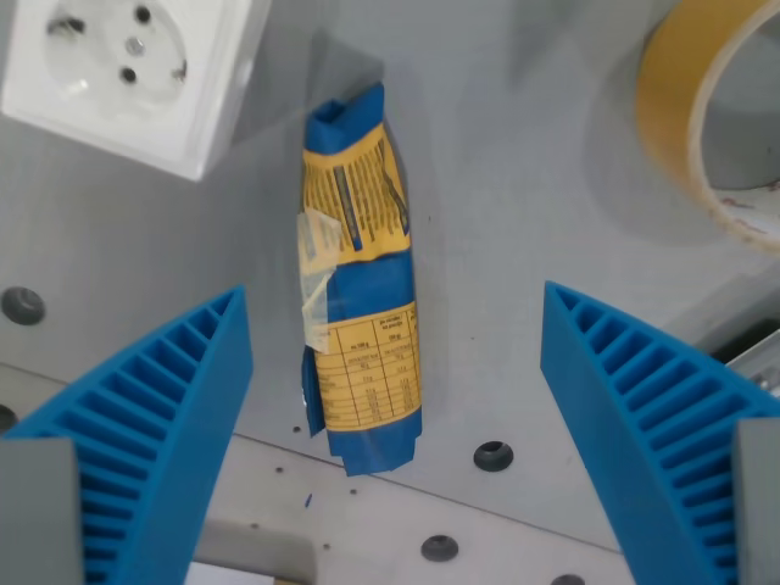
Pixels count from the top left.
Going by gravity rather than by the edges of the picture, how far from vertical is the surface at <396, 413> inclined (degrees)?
71
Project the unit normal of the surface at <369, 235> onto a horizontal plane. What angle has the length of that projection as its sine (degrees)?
29
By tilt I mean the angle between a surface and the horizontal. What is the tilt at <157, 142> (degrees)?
5
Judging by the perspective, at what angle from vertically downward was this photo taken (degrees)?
26
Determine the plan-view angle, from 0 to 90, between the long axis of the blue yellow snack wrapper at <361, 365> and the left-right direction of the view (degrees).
89
